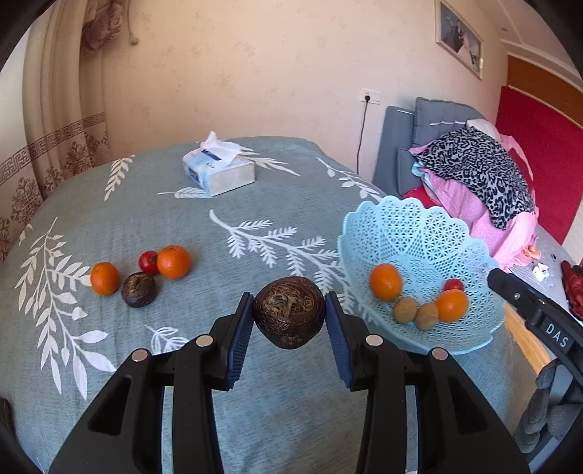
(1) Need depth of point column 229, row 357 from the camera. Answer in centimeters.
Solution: Roughly 7.1 centimeters from the viewpoint.
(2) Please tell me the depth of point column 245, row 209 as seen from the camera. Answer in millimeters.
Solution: Somewhere near 330 millimeters.
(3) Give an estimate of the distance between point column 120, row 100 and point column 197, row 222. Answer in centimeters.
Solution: About 100.6 centimeters.
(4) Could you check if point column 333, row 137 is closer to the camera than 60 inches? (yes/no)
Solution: yes
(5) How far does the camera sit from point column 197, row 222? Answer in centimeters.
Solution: That's 29.8 centimeters.
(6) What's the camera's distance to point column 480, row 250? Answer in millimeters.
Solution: The camera is 215 millimeters from point column 480, row 250.
